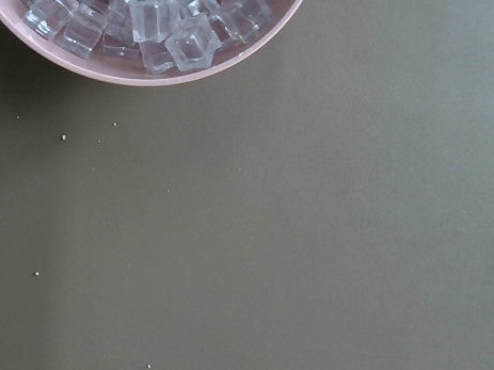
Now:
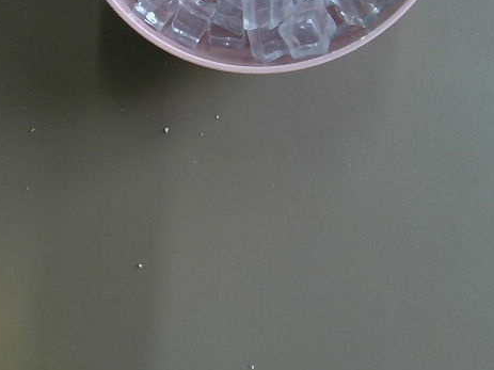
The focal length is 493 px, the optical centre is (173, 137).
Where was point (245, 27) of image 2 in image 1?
[136, 39]
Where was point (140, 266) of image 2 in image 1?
[37, 273]
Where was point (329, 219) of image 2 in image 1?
[221, 221]
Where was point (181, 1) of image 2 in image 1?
[72, 12]
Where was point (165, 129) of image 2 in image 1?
[63, 137]
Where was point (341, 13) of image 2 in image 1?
[226, 28]
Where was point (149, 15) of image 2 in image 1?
[41, 24]
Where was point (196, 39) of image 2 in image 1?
[89, 49]
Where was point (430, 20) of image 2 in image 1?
[311, 35]
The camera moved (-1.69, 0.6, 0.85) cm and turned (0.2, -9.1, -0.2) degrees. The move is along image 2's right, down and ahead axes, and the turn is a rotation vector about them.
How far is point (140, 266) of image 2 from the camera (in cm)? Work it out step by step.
Match in image 1: (37, 273)
Lens distortion: small
Without the rotation = (37, 273) rotated by (-0.2, 9.1, 0.2) degrees = (118, 270)
Disparity in x = 118 - 140 = -22 px
Pixels from centre = 118 - 173 = -55 px
Depth = (focal length × move right - pixels from centre × move ahead) / disparity = (493 × (-1.69) - (-55) × 0.85) / (-22) = (-833.17 - (-46.75)) / (-22) = -786.42 / (-22) = 35.7 cm
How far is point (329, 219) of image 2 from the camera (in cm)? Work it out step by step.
Match in image 1: (221, 221)
Lens distortion: small
Without the rotation = (221, 221) rotated by (-0.2, 9.1, 0.2) degrees = (302, 226)
Disparity in x = 302 - 329 = -27 px
Pixels from centre = 302 - 173 = 129 px
Depth = (focal length × move right - pixels from centre × move ahead) / disparity = (493 × (-1.69) - 129 × 0.85) / (-27) = (-833.17 - 109.65) / (-27) = -942.82 / (-27) = 34.9 cm
